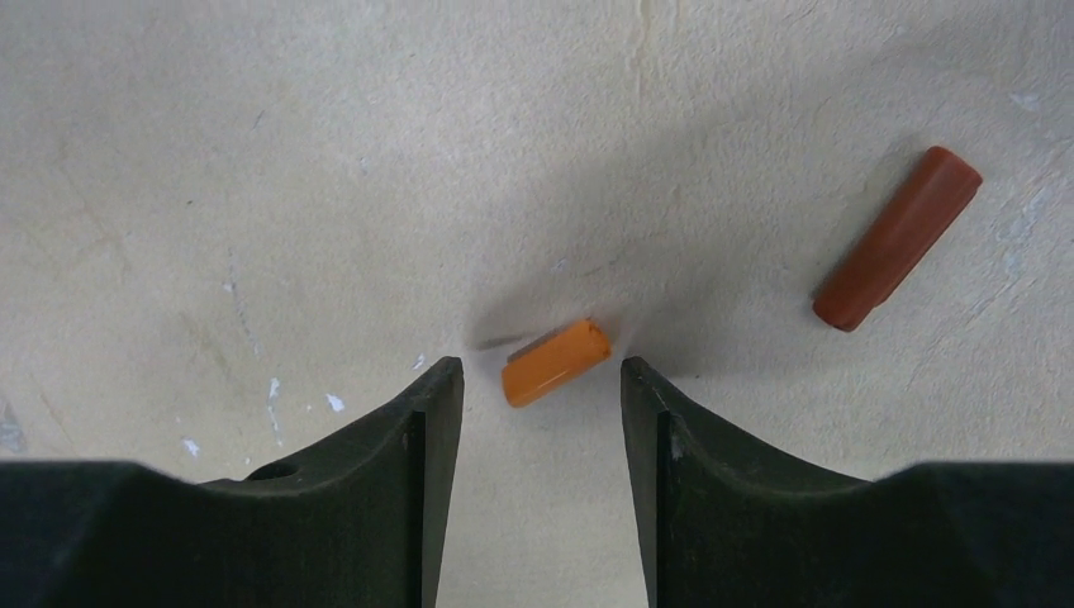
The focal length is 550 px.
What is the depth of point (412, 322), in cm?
15.8
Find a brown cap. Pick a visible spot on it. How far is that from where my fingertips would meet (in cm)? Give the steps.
Where the fingertips would meet: pixel (541, 369), depth ≈ 15.0 cm
Brown cap: pixel (937, 190), depth ≈ 10.8 cm
Ahead = object depth - fingertip depth = 10.8 - 15.0 = -4.2 cm
Right of the fingertips ≈ 8.0 cm
Down from the fingertips ≈ -4.0 cm
Straight-line distance = √(ahead² + right² + down²) = √((-4.2)² + 8.0² + (-4.0)²) = 9.9 cm
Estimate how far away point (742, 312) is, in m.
0.138
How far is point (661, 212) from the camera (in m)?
0.130
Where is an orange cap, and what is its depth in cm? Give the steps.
Location: (561, 355)
Opposite edges: (541, 340), (565, 383)
Size in pixels = √((565 - 541)² + (383 - 340)²) = 49 px
True size ≈ 1.3 cm
Depth = focal length × true size / size in pixels = 550 × 1.3 / 49 = 14.6 cm
